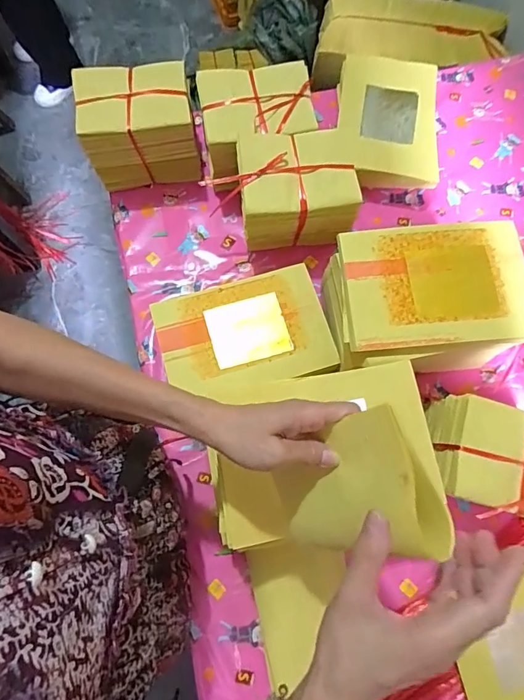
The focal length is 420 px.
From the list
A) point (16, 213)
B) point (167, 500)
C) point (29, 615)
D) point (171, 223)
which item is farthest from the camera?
point (16, 213)

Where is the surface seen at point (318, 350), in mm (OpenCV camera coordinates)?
(79, 0, 593)

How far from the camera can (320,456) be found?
34.9 cm

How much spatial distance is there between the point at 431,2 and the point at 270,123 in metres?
0.76

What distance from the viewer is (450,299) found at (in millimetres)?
517

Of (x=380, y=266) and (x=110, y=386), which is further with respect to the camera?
(x=380, y=266)

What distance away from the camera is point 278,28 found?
129.0 centimetres

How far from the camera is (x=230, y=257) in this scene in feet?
2.27

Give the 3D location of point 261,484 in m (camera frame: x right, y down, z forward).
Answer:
(0.000, 0.139, 0.439)

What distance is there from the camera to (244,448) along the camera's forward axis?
0.33m

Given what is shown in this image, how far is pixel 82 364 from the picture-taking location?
0.34 m

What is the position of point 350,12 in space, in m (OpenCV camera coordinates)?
(0.214, -0.817, 1.027)

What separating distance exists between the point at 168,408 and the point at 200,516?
297 millimetres

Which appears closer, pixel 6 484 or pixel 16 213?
pixel 6 484

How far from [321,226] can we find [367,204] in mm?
137

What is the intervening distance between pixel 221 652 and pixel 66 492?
1.313ft

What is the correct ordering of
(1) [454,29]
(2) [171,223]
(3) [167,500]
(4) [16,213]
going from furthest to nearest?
(4) [16,213] → (1) [454,29] → (2) [171,223] → (3) [167,500]

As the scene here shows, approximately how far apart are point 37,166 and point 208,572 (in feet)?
5.39

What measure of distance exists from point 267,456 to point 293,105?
0.52 m

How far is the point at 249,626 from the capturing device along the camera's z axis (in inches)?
21.79

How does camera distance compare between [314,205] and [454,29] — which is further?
[454,29]

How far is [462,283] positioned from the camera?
0.53m

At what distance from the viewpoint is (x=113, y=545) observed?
1.021ft
